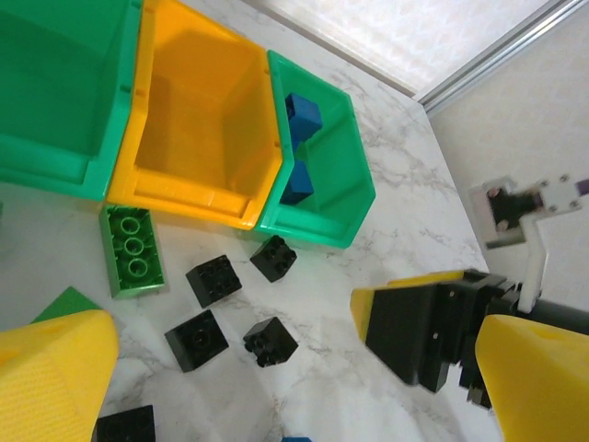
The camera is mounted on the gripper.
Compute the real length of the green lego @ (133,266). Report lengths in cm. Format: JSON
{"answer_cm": 6.7}
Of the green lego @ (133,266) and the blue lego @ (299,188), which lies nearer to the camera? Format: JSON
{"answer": "green lego"}
